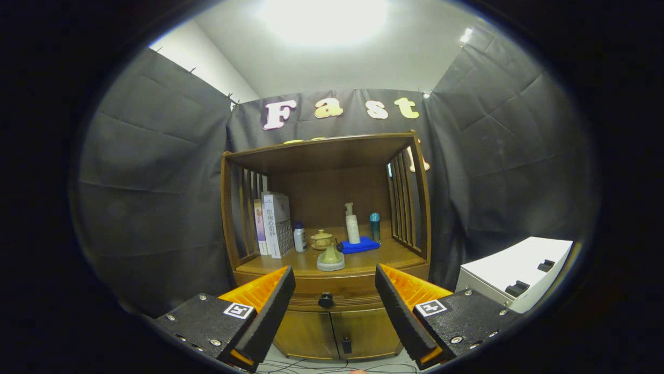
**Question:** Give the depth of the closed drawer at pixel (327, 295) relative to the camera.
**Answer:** 34.1 centimeters or so.

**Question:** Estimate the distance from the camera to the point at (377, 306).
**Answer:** Approximately 32.9 centimeters.

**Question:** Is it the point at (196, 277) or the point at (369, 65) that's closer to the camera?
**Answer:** It looks like the point at (196, 277) is nearer.

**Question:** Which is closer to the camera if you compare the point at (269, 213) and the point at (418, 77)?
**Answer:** The point at (269, 213), it seems.

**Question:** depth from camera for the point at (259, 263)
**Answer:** 46.8 centimeters from the camera.

